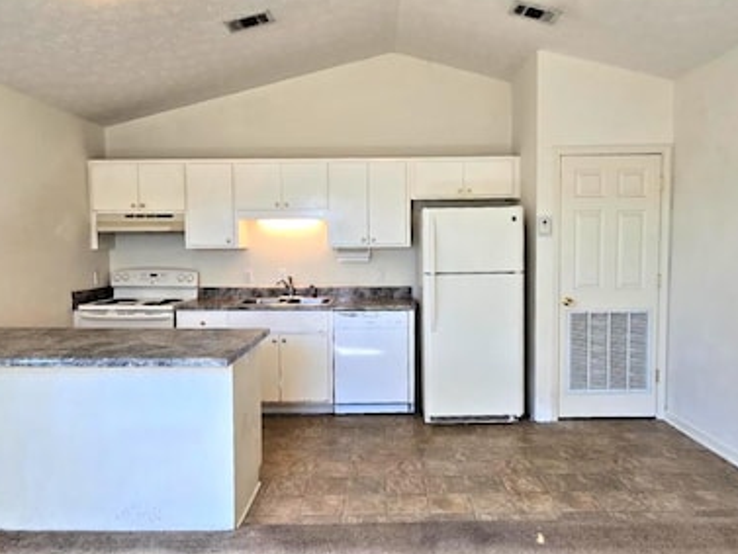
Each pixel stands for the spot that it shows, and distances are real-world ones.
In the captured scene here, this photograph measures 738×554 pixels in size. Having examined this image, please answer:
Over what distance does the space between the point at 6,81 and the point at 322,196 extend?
7.04 feet

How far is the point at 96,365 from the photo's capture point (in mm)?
2522

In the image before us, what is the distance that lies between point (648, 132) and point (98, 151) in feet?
13.9

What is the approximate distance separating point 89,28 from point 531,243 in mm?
3079

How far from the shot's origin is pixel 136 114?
4830 mm

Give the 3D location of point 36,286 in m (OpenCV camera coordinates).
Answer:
(-2.22, 0.06, 3.99)

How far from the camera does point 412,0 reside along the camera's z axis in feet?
12.3

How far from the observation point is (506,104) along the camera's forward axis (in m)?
4.93

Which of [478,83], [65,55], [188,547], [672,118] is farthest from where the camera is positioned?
[478,83]

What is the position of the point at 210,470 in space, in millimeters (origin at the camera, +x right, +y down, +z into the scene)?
(-709, 869, 2666)

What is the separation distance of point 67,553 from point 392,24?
3745 mm

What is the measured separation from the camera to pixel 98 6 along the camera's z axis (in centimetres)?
291

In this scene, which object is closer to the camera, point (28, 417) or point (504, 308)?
point (28, 417)

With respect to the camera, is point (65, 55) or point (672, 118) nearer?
point (65, 55)

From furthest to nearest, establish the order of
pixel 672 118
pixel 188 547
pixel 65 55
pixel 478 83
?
pixel 478 83 → pixel 672 118 → pixel 65 55 → pixel 188 547

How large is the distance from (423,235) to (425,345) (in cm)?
80

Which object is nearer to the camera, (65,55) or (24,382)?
(24,382)

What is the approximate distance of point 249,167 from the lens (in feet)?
15.1

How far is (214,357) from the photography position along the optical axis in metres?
2.52

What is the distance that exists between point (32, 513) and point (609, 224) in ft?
12.6

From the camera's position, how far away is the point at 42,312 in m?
4.06

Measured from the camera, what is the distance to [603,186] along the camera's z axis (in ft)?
13.6

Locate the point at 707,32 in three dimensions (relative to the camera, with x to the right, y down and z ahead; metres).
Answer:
(1.90, -1.37, 3.26)
